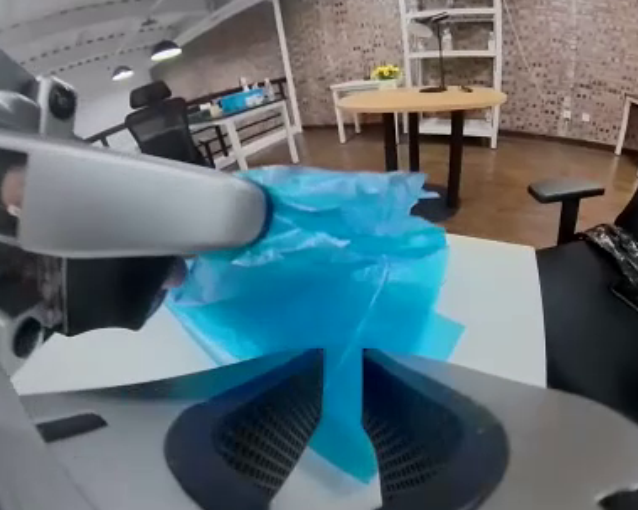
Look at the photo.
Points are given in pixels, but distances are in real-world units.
- point-to-point distance the spot at pixel x=179, y=103–the spot at pixel x=440, y=165: 2.4m
- depth of the spot at pixel x=487, y=132: 2.2m
- the spot at pixel x=440, y=165 range from camera: 2.1m
- measured depth of the spot at pixel x=551, y=143: 2.1m
- more distant of the spot at pixel x=241, y=74 / the spot at pixel x=529, y=58: the spot at pixel x=241, y=74
- larger camera distance the spot at pixel x=179, y=103 or the spot at pixel x=457, y=169: the spot at pixel x=179, y=103
